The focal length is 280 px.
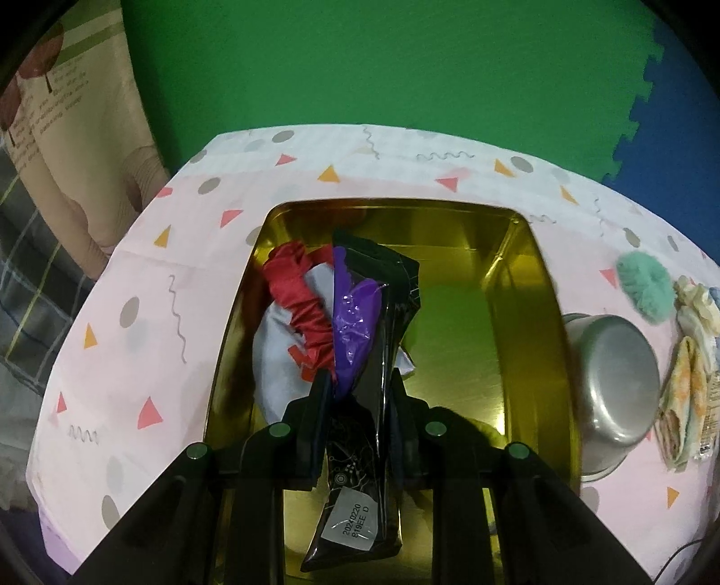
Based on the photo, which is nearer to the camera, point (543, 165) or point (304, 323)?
point (304, 323)

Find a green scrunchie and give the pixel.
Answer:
[643, 283]

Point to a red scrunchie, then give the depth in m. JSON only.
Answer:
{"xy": [299, 297], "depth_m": 0.151}

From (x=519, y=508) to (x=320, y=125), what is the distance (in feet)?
1.39

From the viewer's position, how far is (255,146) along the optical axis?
0.32 meters

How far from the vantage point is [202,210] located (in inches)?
10.03

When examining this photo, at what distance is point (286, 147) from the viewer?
30.2 centimetres

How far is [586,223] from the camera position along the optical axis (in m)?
0.22

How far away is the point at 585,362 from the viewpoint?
0.12 meters

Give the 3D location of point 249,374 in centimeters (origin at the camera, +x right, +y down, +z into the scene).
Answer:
(-6.2, 3.9, 14.8)

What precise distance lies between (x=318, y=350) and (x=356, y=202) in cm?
9.8

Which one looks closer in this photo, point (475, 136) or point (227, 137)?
point (475, 136)

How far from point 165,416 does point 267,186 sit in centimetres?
23.7

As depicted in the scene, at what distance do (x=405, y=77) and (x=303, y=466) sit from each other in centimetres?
38.0

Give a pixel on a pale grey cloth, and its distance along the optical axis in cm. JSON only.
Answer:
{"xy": [274, 359], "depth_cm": 14.6}

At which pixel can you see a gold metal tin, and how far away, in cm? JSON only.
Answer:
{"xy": [521, 251], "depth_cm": 16.0}

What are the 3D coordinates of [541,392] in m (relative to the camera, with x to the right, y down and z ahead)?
(0.102, 0.048, 0.125)

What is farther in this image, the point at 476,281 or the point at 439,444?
the point at 476,281

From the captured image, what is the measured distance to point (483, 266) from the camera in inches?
7.65

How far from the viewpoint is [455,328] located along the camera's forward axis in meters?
0.17

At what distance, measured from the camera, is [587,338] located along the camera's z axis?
0.12 meters
